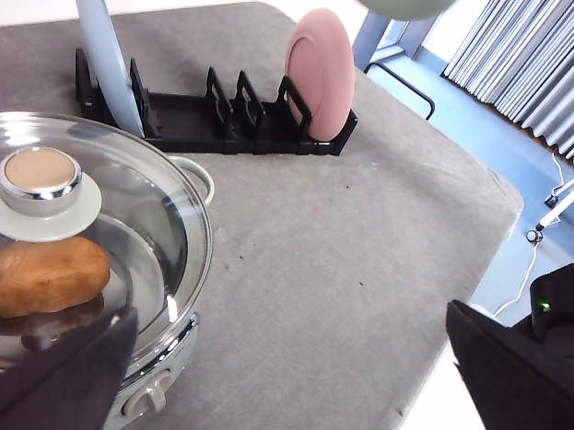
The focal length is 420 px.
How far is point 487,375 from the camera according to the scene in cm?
8.8

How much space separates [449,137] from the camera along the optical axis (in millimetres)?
941

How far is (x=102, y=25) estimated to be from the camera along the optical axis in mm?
446

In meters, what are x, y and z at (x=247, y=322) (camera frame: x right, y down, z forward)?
(-0.044, 0.119, 0.466)

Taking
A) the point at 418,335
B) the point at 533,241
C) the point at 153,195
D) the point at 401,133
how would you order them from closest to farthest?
1. the point at 153,195
2. the point at 418,335
3. the point at 401,133
4. the point at 533,241

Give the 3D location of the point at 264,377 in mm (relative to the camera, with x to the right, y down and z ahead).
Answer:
(-22, 166, 431)

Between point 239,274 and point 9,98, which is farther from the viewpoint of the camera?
point 9,98

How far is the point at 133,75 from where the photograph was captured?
1.938 feet

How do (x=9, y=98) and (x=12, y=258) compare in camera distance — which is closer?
(x=12, y=258)

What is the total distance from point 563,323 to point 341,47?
0.43 meters

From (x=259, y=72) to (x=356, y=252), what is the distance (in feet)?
1.49

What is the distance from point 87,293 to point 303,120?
435 mm

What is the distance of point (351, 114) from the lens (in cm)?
69.4

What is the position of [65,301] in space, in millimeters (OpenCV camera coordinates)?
(-179, 70, 346)

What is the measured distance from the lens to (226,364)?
16.80 inches

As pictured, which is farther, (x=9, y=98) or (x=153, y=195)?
(x=9, y=98)

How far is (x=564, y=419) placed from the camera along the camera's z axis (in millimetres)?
70

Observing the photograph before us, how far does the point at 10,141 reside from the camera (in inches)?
14.01

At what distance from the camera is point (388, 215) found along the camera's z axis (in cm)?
67.9

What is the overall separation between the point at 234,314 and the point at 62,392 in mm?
396

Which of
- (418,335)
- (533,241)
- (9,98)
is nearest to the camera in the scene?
(418,335)

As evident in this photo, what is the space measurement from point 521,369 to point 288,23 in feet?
3.67

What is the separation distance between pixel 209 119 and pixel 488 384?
639 mm
